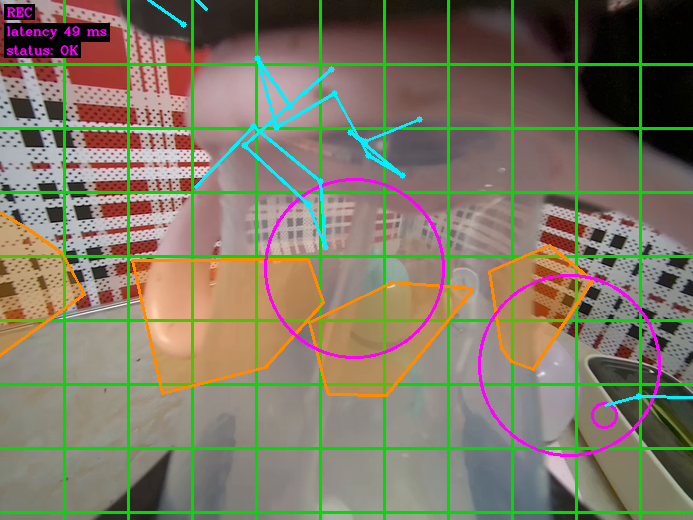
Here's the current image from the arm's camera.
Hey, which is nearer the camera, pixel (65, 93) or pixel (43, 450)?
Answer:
pixel (43, 450)
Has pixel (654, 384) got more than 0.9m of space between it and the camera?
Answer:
nope
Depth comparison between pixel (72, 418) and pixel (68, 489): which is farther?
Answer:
pixel (72, 418)
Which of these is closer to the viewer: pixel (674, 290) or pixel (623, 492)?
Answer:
pixel (623, 492)
